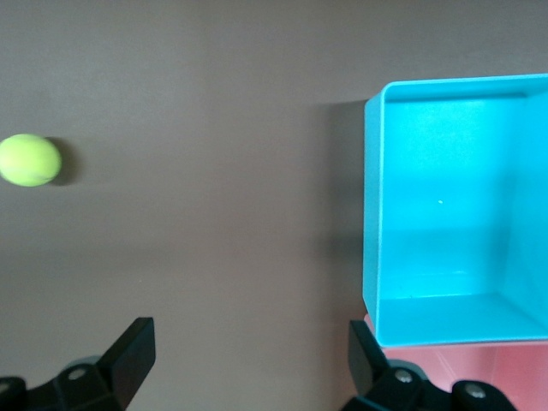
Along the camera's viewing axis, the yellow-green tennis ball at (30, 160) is 16.4 inches out.
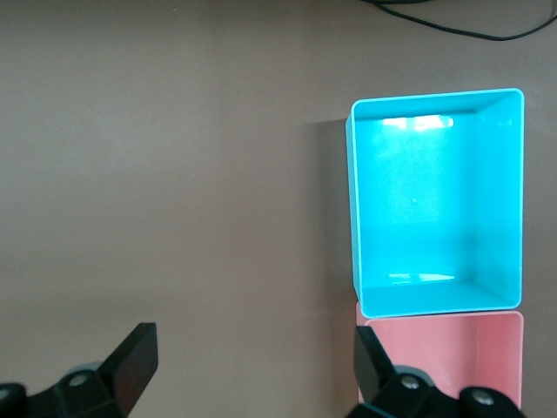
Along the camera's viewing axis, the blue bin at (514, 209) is 19.5 inches out.
